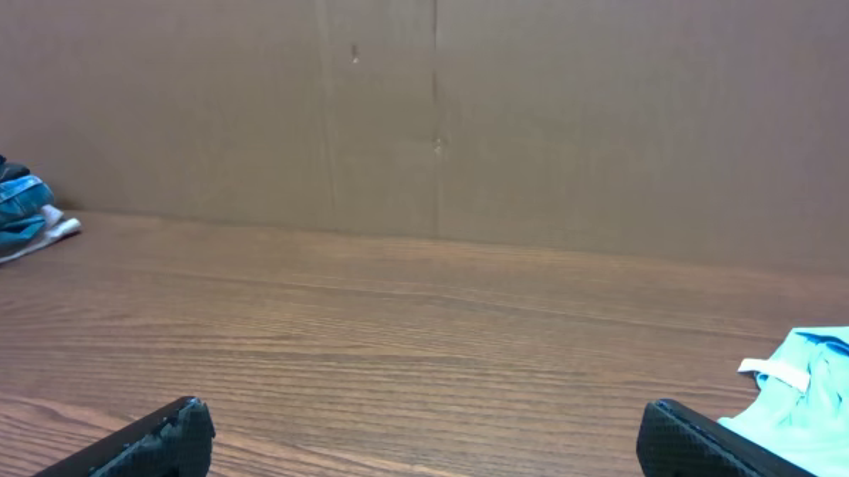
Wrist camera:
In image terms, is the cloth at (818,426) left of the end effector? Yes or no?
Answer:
No
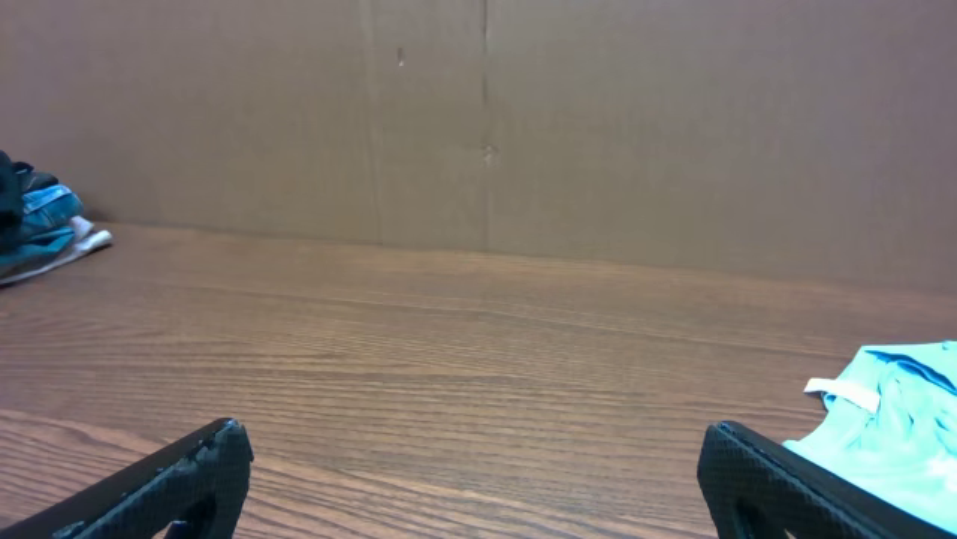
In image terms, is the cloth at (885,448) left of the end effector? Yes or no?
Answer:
No
